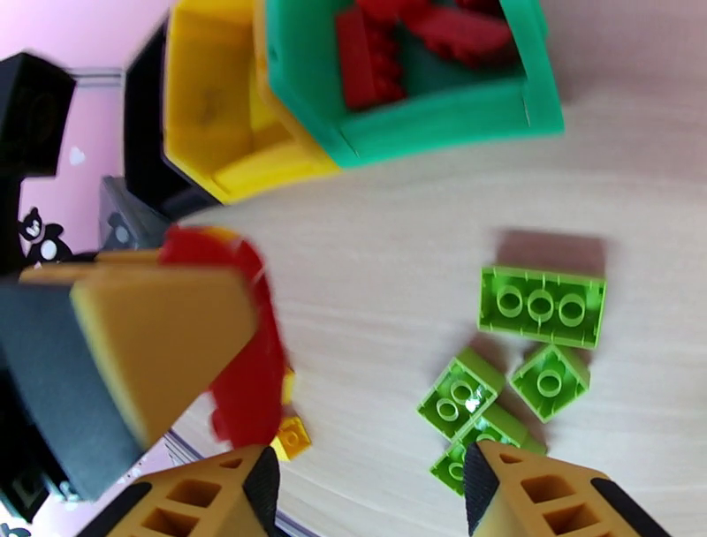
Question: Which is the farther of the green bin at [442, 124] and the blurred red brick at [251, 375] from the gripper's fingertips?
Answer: The green bin

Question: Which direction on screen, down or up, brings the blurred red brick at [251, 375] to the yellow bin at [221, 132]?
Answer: Up

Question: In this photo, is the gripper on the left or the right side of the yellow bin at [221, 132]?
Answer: Right

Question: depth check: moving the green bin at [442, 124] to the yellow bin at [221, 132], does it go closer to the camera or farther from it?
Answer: Farther

